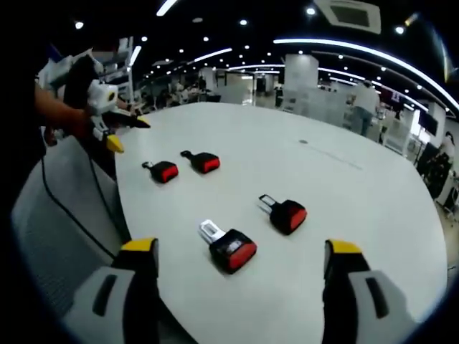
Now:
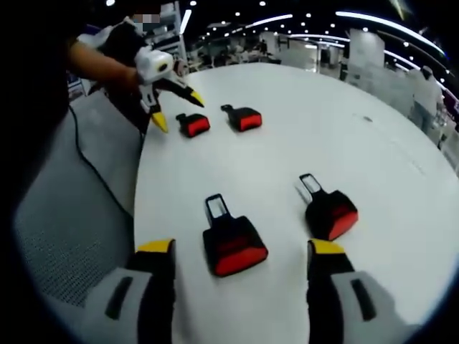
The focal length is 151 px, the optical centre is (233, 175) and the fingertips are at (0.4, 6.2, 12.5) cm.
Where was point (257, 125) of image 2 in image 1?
[216, 166]
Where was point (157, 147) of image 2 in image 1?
[135, 193]
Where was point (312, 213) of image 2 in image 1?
[274, 217]
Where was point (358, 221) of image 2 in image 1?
[308, 215]
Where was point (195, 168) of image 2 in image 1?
[178, 206]
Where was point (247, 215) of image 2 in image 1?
[234, 228]
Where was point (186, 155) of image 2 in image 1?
[165, 198]
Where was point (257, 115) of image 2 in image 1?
[216, 159]
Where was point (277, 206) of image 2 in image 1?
[248, 220]
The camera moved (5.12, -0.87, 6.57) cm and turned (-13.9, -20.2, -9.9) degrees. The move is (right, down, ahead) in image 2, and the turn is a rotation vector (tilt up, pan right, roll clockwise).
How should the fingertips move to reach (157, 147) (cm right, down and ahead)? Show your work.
Same point in image 1: (135, 193)
Lens distortion: too large to triangulate
Depth ≈ 28.8 cm
Right of the camera ≈ -16.2 cm
Down from the camera ≈ -5.8 cm
From the fingertips = (right, down, depth) - fingertips = (-16.2, -5.8, 28.8) - (0.4, 6.2, 12.5) = (-16.6, -12.0, 16.3) cm
Would closing now pinch that exact spot? no
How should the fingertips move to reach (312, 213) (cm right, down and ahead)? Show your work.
Same point in image 1: (274, 217)
Lens distortion: too large to triangulate
Depth ≈ 13.8 cm
Right of the camera ≈ 8.1 cm
Down from the camera ≈ 4.0 cm
From the fingertips = (right, down, depth) - fingertips = (8.1, 4.0, 13.8) - (0.4, 6.2, 12.5) = (7.7, -2.2, 1.3) cm
Would closing now pinch that exact spot? no
